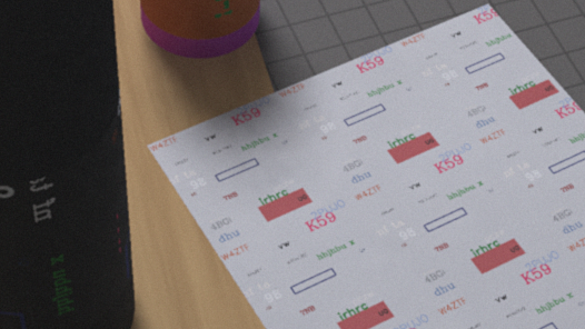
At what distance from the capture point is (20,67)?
20.28 inches

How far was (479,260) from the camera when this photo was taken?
0.739 m

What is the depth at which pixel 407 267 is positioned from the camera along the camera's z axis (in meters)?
0.735

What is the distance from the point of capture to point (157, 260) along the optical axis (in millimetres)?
731

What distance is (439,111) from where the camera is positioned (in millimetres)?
795

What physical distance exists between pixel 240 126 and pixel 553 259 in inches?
6.74

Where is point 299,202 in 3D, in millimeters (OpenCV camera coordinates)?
(4, 19, 755)

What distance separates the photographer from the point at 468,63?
2.676ft

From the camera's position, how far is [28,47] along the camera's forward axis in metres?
0.509

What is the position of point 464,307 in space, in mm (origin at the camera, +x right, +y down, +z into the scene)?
(81, 67, 723)

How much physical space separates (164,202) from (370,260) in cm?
10.6

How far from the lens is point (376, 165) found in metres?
0.772

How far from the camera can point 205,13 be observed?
30.83 inches

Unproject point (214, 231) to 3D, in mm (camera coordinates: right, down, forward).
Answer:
(-38, 33, 743)

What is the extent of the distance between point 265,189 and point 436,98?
0.108m
